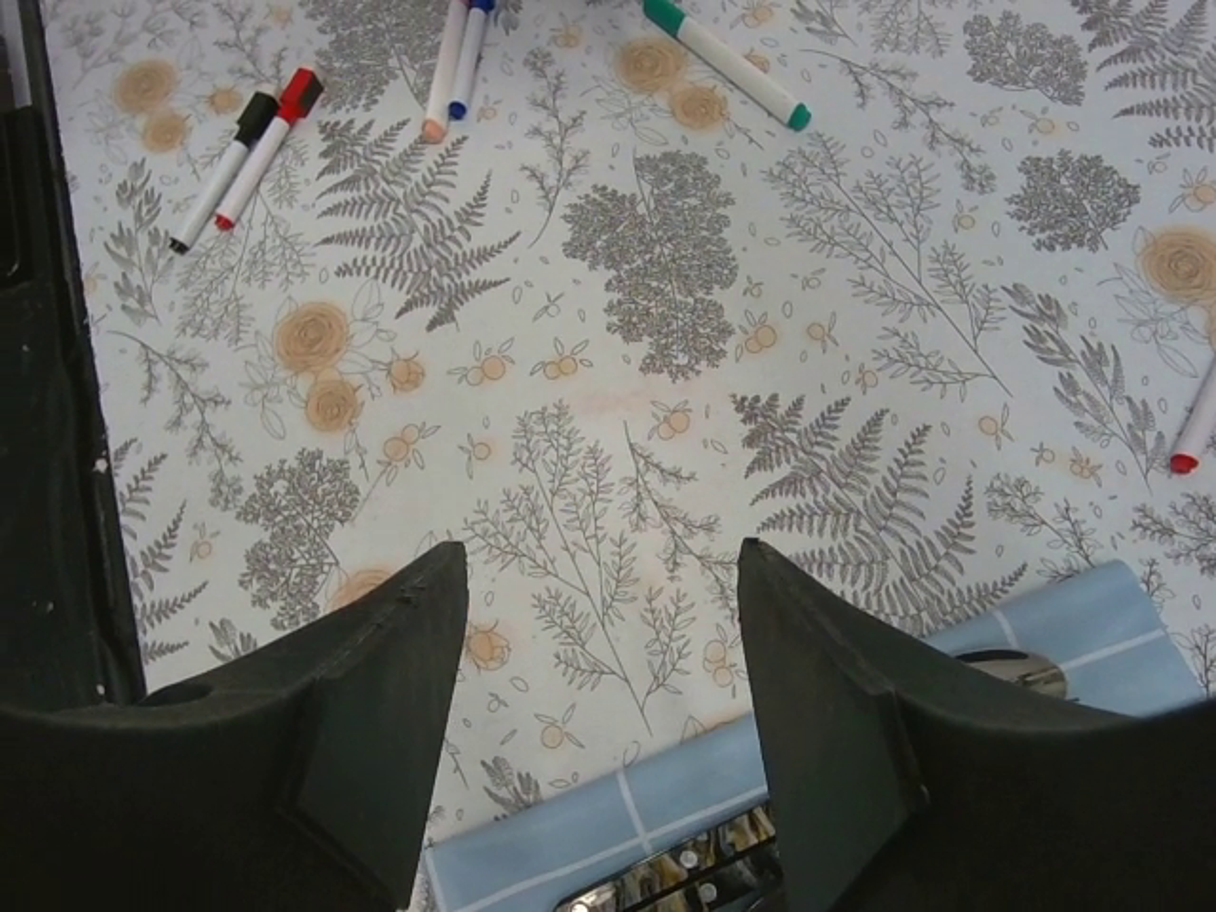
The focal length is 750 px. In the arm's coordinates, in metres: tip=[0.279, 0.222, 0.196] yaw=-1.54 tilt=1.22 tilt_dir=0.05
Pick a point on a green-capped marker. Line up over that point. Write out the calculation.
Green-capped marker: pixel (690, 38)
Going straight down, the gripper lands at: (639, 653)
Offset right in the image ≈ 0.034 m
Offset up in the image ≈ 0.328 m
Image right, in the arm's axes = (cos(yaw), sin(yaw)) = (cos(-1.54), sin(-1.54)) = (0.031, -1.000)
Image up, in the arm's axes = (-sin(yaw), cos(yaw)) = (1.000, 0.031)
Move = offset right * image right + offset up * image up = 0.034 * (0.031, -1.000) + 0.328 * (1.000, 0.031) = (0.329, -0.024) m
Goal = tip + move = (0.279, 0.222) + (0.329, -0.024) = (0.608, 0.198) m
Distance to move = sqrt(0.329^2 + (-0.024)^2) = 0.330 m
Lined up to begin with (within 0.02 m)? 0.330 >= 0.02, so no
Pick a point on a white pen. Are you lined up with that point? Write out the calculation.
White pen: pixel (259, 113)
Going straight down, the gripper lands at: (639, 653)
Offset right in the image ≈ -0.208 m
Offset up in the image ≈ 0.294 m
Image right, in the arm's axes = (cos(yaw), sin(yaw)) = (cos(-1.54), sin(-1.54)) = (0.031, -1.000)
Image up, in the arm's axes = (-sin(yaw), cos(yaw)) = (1.000, 0.031)
Move = offset right * image right + offset up * image up = -0.208 * (0.031, -1.000) + 0.294 * (1.000, 0.031) = (0.288, 0.217) m
Goal = tip + move = (0.279, 0.222) + (0.288, 0.217) = (0.567, 0.439) m
Distance to move = sqrt(0.288^2 + 0.217^2) = 0.361 m
Lined up (within 0.02 m)? 0.361 >= 0.02, so no
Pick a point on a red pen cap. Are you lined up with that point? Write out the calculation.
Red pen cap: pixel (301, 94)
Going straight down, the gripper lands at: (639, 653)
Offset right in the image ≈ -0.184 m
Offset up in the image ≈ 0.303 m
Image right, in the arm's axes = (cos(yaw), sin(yaw)) = (cos(-1.54), sin(-1.54)) = (0.031, -1.000)
Image up, in the arm's axes = (-sin(yaw), cos(yaw)) = (1.000, 0.031)
Move = offset right * image right + offset up * image up = -0.184 * (0.031, -1.000) + 0.303 * (1.000, 0.031) = (0.297, 0.193) m
Goal = tip + move = (0.279, 0.222) + (0.297, 0.193) = (0.576, 0.415) m
Distance to move = sqrt(0.297^2 + 0.193^2) = 0.354 m
Lined up (within 0.02 m)? 0.354 >= 0.02, so no
